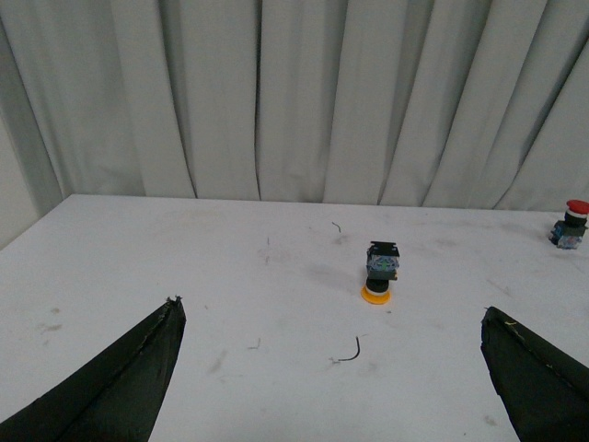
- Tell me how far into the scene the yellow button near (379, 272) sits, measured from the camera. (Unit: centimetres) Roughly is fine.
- 45 cm.
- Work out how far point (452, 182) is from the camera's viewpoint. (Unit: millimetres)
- 672 mm.
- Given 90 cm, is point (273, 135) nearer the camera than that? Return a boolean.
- True
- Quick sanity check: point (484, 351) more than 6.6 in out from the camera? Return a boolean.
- False
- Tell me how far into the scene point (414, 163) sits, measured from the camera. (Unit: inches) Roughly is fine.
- 25 in.
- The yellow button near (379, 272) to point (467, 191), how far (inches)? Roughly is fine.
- 13 in.
